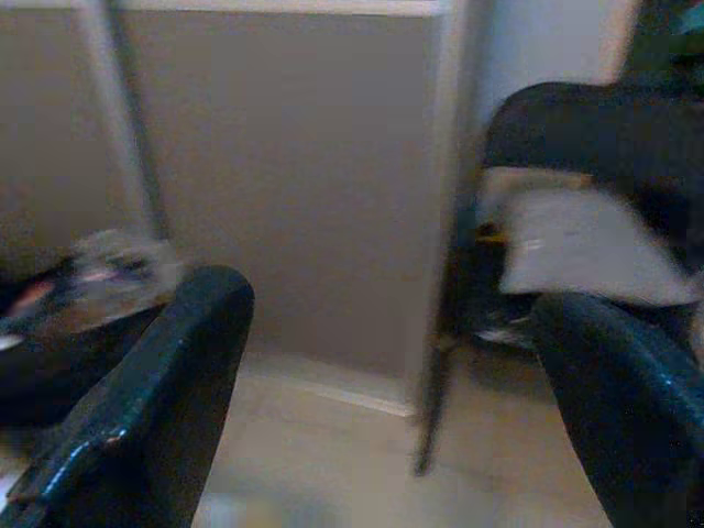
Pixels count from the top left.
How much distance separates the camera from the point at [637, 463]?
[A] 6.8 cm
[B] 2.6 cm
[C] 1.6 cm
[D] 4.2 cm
A
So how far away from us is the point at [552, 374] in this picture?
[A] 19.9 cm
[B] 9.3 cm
B
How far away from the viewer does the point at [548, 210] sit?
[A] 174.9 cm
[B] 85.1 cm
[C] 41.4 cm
B
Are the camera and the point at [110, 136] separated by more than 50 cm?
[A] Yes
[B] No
A
